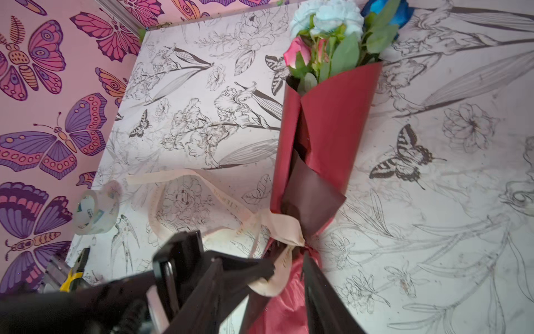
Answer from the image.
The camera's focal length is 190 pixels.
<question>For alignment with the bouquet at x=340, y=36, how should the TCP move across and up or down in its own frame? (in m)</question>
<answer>right: 0.120 metres / up: 0.118 metres</answer>
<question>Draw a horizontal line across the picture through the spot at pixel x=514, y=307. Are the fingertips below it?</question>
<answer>no</answer>
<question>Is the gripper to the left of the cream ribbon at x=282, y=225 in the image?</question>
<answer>yes</answer>
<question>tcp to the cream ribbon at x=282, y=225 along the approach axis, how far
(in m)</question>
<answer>around 0.109 metres</answer>
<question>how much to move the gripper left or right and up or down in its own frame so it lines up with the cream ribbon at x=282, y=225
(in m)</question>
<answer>right: 0.027 metres / down: 0.078 metres</answer>
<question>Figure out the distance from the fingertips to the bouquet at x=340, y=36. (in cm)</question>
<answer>around 31.4 centimetres</answer>
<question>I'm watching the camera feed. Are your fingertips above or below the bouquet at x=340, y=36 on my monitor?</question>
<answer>below</answer>
